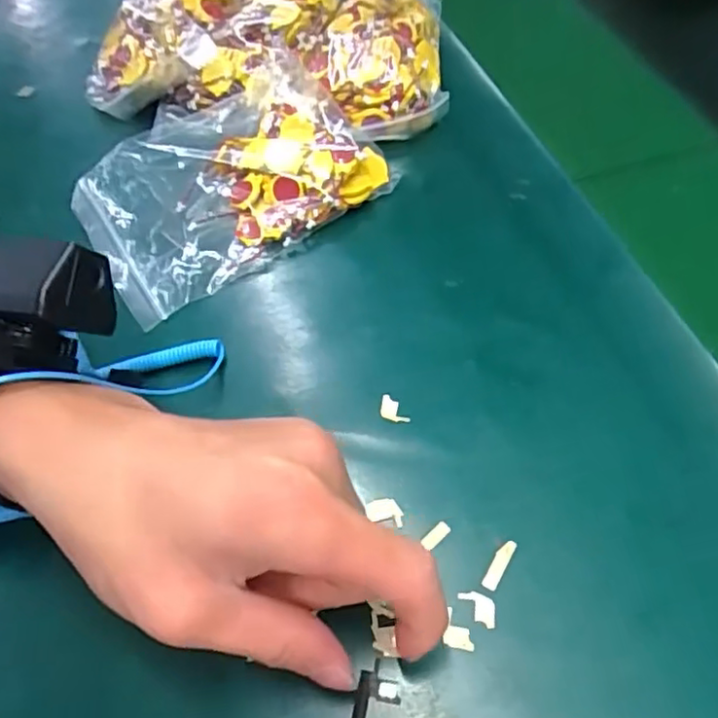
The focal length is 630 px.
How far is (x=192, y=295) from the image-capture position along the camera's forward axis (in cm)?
34.9

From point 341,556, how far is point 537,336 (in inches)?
7.11

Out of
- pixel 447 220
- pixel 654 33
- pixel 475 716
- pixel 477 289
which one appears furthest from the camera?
pixel 654 33

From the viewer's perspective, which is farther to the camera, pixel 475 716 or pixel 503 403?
pixel 503 403

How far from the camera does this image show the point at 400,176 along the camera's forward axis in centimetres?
38.7

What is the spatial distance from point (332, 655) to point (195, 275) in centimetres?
21.8

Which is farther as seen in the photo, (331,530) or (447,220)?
(447,220)

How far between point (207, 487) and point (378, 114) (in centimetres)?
29.3

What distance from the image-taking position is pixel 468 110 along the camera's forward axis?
40.9 cm

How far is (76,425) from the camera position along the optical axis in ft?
0.72

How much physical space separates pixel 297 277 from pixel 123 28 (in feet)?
0.74

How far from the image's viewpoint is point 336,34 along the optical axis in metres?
0.43

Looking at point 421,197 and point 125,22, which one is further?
point 125,22

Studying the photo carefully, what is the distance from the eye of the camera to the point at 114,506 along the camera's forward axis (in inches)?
7.32

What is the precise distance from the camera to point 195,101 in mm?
431

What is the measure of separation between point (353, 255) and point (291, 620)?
8.53 inches

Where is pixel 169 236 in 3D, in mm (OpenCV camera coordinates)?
(-107, -70, 375)

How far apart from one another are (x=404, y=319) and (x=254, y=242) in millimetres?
100

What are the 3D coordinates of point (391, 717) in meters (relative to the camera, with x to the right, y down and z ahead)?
(0.012, 0.130, 0.225)

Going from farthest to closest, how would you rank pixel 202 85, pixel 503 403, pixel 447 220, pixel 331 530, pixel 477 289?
pixel 202 85 → pixel 447 220 → pixel 477 289 → pixel 503 403 → pixel 331 530

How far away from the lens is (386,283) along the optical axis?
346 mm

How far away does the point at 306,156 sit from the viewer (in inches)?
14.42

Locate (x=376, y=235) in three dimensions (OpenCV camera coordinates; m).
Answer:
(0.011, -0.072, 0.373)
